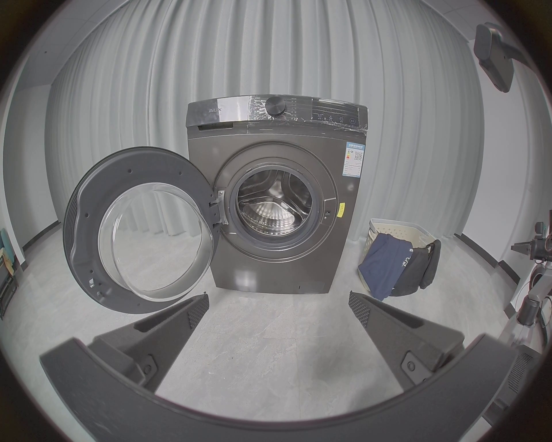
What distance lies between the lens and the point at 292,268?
626 mm

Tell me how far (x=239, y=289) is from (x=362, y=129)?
848mm

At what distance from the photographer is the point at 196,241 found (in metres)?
1.12

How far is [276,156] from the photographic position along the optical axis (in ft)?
1.46

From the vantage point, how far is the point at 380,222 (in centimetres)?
77.2

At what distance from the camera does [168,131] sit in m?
0.83

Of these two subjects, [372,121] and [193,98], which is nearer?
[193,98]

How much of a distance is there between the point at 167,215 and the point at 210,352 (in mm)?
1046

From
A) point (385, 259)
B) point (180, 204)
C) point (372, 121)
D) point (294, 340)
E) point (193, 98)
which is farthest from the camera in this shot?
point (180, 204)

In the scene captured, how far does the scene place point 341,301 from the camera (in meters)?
0.68

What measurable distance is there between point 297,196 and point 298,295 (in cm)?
51.7

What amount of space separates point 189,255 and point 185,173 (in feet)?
2.68

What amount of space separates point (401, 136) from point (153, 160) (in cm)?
141.1

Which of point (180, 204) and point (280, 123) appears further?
point (180, 204)

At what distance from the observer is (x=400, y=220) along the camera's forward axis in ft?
3.79

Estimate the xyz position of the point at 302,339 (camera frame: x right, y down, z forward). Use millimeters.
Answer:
(109, 487, 511)

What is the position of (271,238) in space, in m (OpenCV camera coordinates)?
(-0.016, 0.075, 0.611)

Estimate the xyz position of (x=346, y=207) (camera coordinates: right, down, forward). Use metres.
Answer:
(0.250, -0.046, 0.501)

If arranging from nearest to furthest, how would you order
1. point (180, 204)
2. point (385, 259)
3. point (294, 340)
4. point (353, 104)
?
point (353, 104) < point (294, 340) < point (385, 259) < point (180, 204)

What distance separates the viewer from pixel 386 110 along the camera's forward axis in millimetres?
773

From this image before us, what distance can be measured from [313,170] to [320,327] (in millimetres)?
640

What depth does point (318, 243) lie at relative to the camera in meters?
0.57
